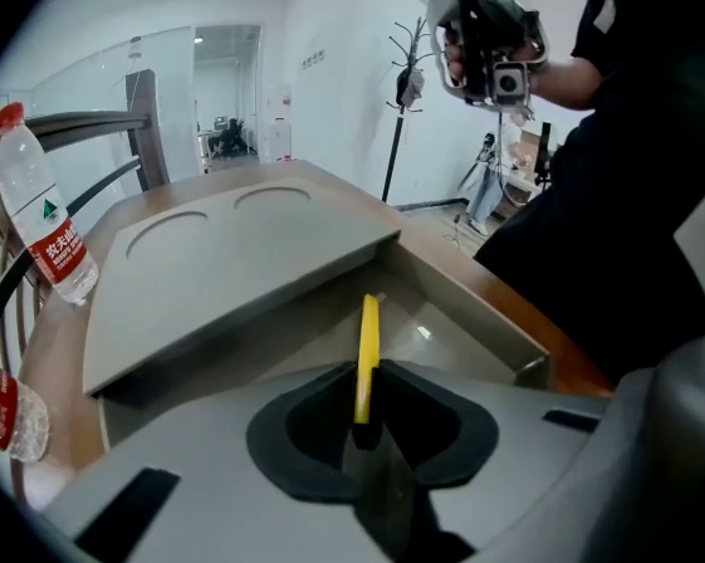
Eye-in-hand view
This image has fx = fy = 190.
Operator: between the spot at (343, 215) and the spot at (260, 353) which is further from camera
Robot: The spot at (343, 215)
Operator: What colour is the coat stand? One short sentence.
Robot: The coat stand is black.
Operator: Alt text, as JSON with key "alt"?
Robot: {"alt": "A gripper holds a thin yellow object over an open grey box on a wooden surface, with plastic bottles at the left and a person in dark clothes at the right."}
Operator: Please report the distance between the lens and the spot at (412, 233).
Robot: 26.9 centimeters
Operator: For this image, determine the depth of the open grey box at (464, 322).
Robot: 14.6 centimeters
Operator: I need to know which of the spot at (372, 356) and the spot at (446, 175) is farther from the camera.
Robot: The spot at (446, 175)
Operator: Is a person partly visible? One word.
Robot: Yes
